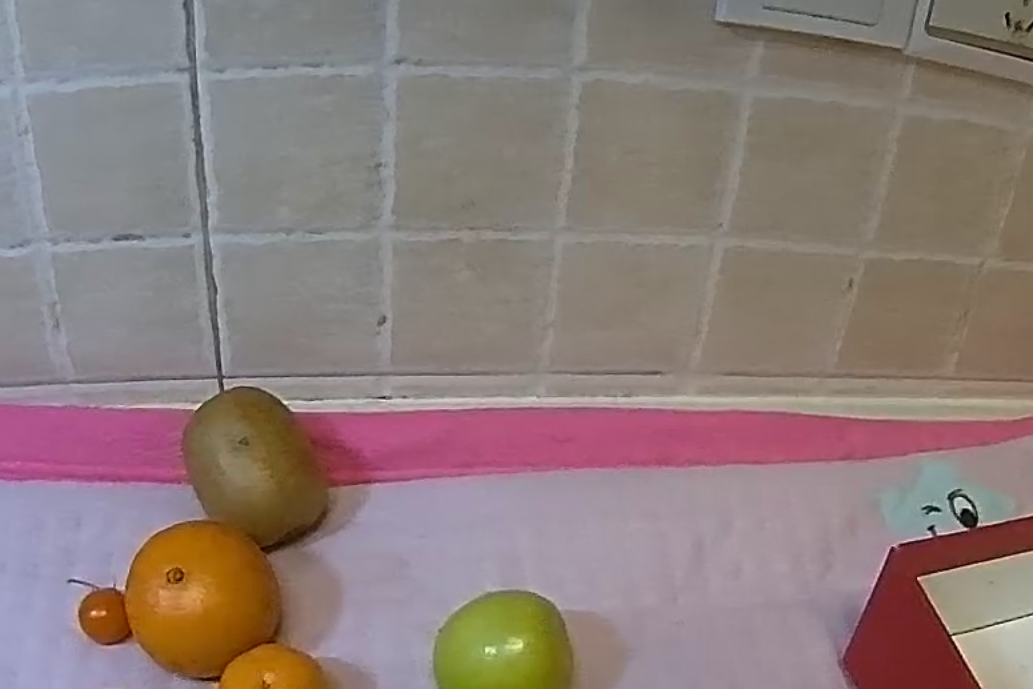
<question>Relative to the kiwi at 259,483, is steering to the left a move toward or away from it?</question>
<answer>Toward</answer>
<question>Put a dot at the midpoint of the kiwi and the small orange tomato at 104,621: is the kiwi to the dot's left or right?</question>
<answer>Right</answer>
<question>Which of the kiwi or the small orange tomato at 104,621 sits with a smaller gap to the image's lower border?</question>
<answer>The small orange tomato</answer>
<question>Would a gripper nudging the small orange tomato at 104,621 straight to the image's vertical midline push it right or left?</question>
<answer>Right</answer>
